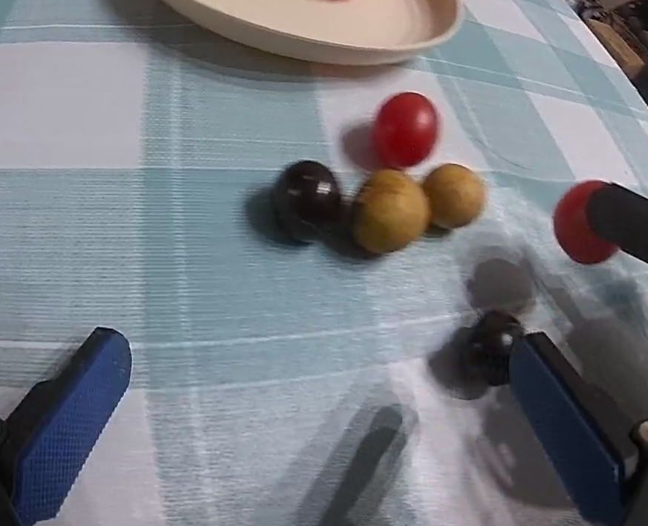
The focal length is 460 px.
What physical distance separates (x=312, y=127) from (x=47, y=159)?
4.18 inches

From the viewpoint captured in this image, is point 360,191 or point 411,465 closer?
point 411,465

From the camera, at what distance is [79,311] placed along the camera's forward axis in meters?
0.120

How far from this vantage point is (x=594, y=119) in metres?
0.277

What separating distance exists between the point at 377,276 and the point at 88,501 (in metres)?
0.117

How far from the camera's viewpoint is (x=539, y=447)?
146 mm

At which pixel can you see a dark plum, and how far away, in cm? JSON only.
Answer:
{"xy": [489, 349], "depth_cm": 13.8}

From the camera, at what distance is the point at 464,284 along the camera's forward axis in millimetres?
169

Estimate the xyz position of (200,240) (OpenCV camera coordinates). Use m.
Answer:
(-0.040, -0.007, 0.144)

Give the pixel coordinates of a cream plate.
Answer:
[437, 33]

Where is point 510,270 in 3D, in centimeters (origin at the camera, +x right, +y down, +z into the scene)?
(7.7, 0.4, 18.0)

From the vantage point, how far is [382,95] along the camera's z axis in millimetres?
208

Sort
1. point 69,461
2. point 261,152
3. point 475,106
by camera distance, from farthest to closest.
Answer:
point 475,106 > point 261,152 > point 69,461

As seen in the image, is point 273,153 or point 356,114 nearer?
point 273,153

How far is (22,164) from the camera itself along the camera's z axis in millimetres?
133

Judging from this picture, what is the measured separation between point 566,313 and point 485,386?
0.060 metres

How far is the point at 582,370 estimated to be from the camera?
168 mm

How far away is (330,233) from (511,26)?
0.888ft

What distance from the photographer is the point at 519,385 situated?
112mm
